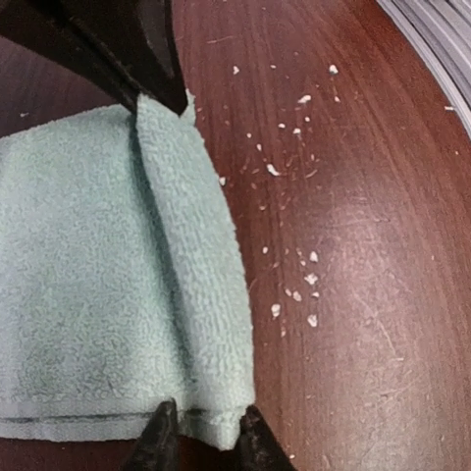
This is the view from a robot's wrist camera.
wrist cam: the towel at [63, 280] above or below the jaws' center line, how far
[metres]
0.031 up
How far should the end effector advance along its axis to be level with the towel at [63, 280] in metres? Just the number.
0.030
which way to nudge the arm for the towel at [63, 280], left or right
left
